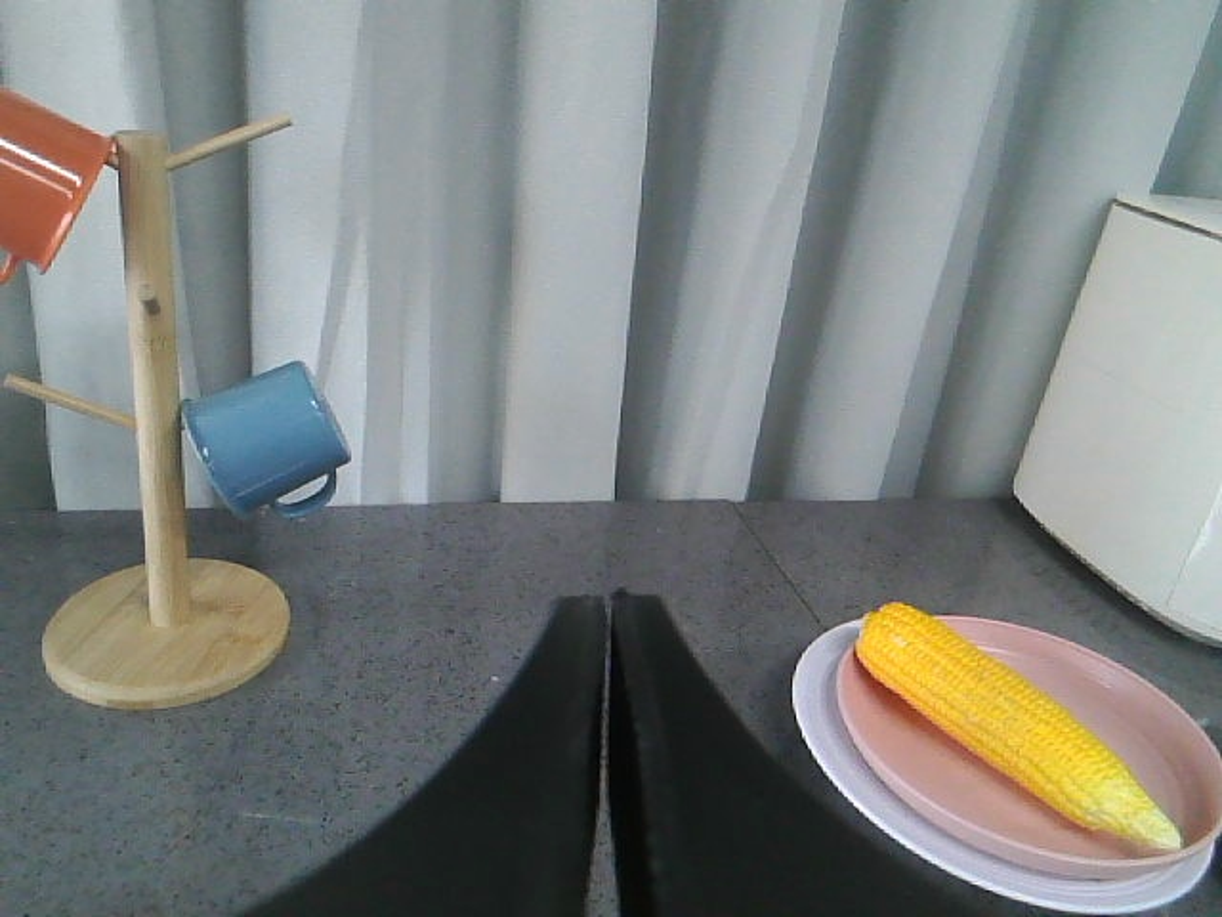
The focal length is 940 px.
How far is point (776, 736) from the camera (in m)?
0.552
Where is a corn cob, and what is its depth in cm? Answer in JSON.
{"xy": [1003, 717], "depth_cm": 50.2}
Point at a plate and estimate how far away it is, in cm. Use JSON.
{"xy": [936, 761], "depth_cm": 51.8}
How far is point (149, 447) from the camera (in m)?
0.500
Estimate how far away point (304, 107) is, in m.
0.580
